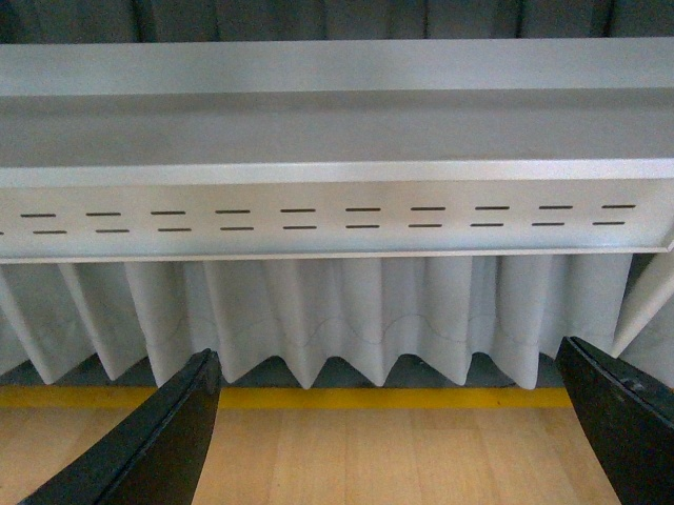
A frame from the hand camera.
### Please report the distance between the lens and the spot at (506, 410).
around 30 in

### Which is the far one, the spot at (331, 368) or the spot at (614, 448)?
the spot at (331, 368)

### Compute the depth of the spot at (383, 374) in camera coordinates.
around 30 in

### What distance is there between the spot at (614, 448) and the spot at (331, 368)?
around 30 in

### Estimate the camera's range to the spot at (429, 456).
around 28 in

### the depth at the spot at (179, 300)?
around 31 in

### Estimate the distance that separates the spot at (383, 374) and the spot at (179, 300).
around 16 in

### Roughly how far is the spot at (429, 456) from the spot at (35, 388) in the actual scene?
around 29 in

